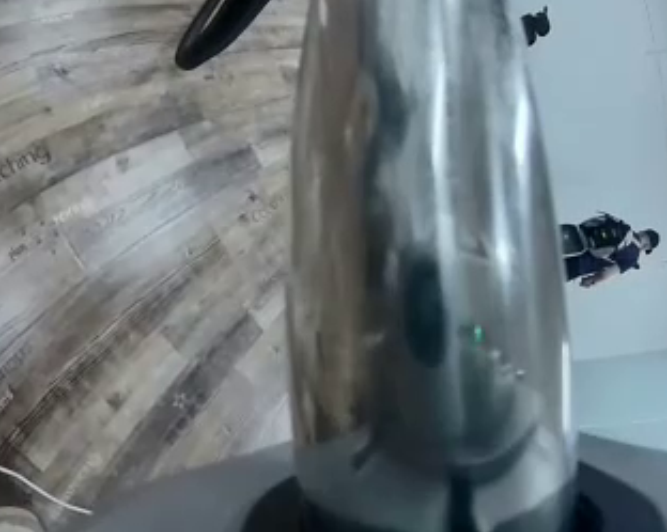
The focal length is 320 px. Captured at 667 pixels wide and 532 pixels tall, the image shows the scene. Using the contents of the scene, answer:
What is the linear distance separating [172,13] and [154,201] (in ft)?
1.895

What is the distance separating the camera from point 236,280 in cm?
93.0

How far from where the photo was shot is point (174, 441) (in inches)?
27.85

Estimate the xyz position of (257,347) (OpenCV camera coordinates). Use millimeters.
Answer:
(-220, 228, 941)

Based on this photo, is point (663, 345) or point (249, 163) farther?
point (663, 345)

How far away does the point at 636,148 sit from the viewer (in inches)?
87.45

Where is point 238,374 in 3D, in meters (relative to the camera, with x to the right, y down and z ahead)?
(-0.262, 0.288, 0.877)

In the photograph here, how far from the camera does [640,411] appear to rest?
101.70 inches

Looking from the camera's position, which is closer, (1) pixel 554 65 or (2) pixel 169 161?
(2) pixel 169 161

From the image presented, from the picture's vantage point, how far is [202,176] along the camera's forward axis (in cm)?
89.1

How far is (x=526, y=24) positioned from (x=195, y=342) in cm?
309.6

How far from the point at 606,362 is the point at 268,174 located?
487.3 cm

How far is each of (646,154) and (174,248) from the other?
389.6cm

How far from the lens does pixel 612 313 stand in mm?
3299

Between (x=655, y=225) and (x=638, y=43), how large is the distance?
203.6 centimetres

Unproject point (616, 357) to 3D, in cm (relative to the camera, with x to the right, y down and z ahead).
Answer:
(386.7, 136.3, 332.1)

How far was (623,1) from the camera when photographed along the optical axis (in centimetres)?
161.1

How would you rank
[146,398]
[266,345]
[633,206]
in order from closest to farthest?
1. [146,398]
2. [266,345]
3. [633,206]

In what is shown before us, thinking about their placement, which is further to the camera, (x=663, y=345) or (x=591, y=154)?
(x=663, y=345)

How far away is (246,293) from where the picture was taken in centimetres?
94.7

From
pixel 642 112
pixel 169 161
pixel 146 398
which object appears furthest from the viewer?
pixel 642 112

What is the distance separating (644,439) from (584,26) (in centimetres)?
453.8

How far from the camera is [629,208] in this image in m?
2.551
